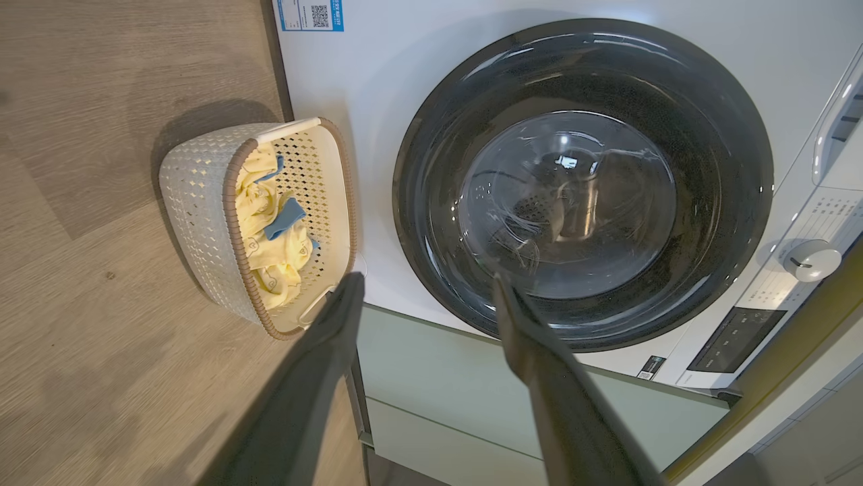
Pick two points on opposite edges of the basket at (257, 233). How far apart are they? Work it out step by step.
Physical span ≈ 25.7 cm
Edges: (181, 249), (354, 213)
Apparent span = √((354 − 181)² + (249 − 213)²) = 177 px
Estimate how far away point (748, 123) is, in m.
0.340
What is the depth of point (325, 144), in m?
0.512
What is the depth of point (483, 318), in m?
0.592
